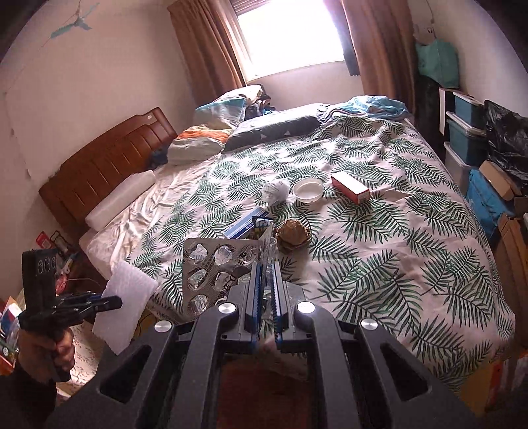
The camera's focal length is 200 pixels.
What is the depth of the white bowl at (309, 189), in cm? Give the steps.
Actual span ≈ 9.0 cm
Opposite edges: (292, 190), (323, 190)
Apparent span = 323 - 292 = 31 px
Distance from the camera = focal length * actual span / apparent span = 200 * 9.0 / 31 = 58.1 cm
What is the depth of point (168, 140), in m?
1.835
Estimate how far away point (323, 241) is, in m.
0.428
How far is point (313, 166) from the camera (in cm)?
68.9
